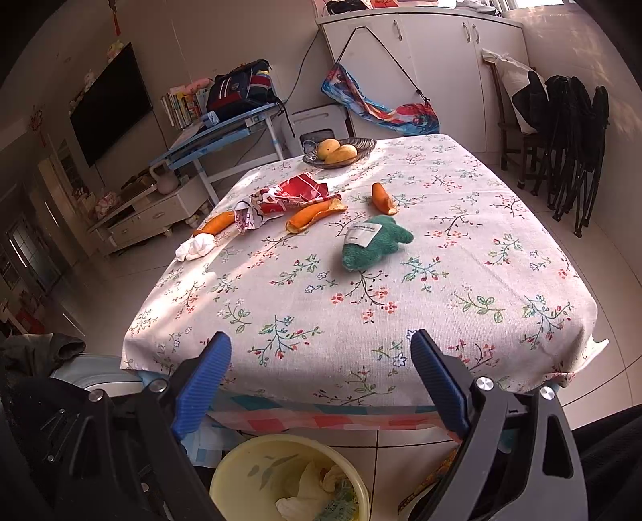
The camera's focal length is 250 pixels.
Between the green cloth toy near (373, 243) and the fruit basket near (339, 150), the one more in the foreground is the green cloth toy.
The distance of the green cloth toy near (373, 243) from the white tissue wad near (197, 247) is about 0.241 m.
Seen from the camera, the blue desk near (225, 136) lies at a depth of 1.039 m.
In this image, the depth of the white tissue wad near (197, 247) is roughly 0.311 m.
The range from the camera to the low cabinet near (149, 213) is 1.495 m.
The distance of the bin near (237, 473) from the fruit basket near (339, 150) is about 0.563 m.
